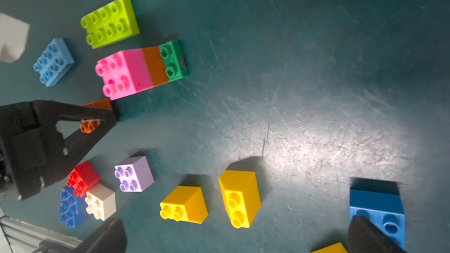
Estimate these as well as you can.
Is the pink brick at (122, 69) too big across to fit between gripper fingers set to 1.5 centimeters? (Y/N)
Y
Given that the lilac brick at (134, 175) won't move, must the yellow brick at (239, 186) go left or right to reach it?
left
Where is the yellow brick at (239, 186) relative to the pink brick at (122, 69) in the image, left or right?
right
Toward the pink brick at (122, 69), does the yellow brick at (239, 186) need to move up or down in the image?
up
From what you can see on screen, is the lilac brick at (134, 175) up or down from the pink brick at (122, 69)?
down
